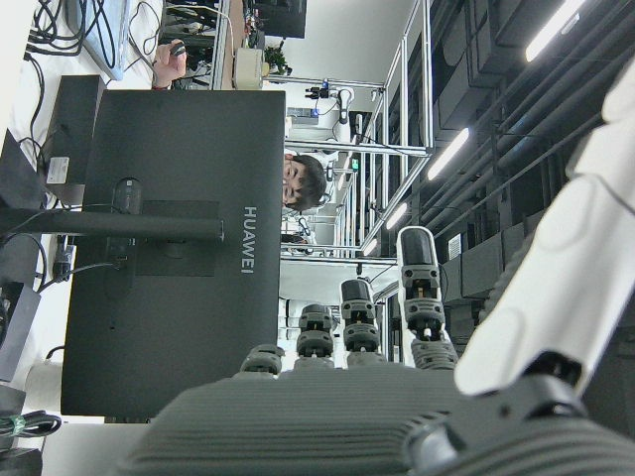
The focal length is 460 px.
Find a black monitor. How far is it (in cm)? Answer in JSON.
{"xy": [164, 324], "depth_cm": 68.8}
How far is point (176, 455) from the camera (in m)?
0.102
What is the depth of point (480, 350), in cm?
11.0
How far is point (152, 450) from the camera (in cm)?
10.4
